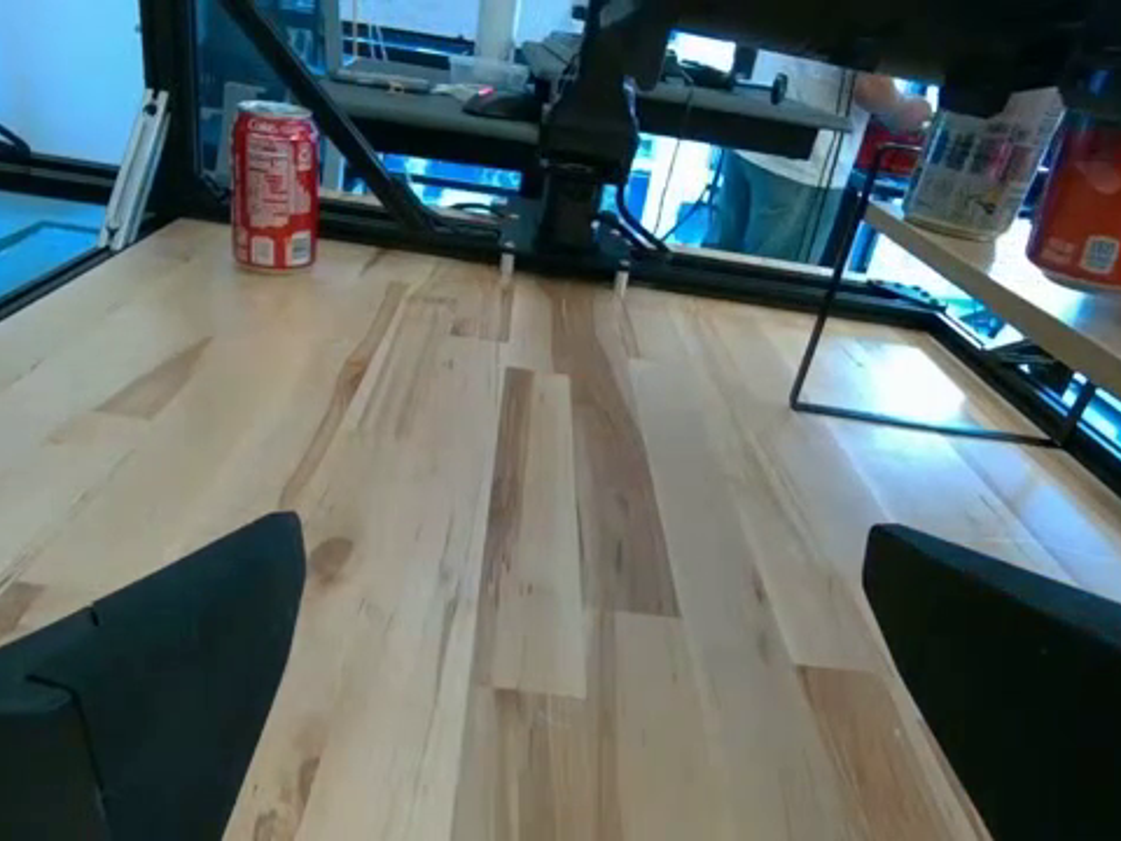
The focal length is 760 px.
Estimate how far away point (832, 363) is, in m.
0.629
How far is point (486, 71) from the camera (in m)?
1.295
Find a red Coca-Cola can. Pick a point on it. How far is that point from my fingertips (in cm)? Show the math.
Where the fingertips would meet: at (604, 550), depth: about 10.9 cm
Red Coca-Cola can: at (274, 136), depth: about 55.6 cm
Forward = object depth - fingertip depth = 55.6 - 10.9 = 44.7 cm
Right of the fingertips: about -19.9 cm
Down from the fingertips: about -22.8 cm
Distance = sqrt(forward^2 + right^2 + down^2) = sqrt(44.7^2 + (-19.9)^2 + (-22.8)^2) = 54.0 cm
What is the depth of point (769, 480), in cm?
44.5
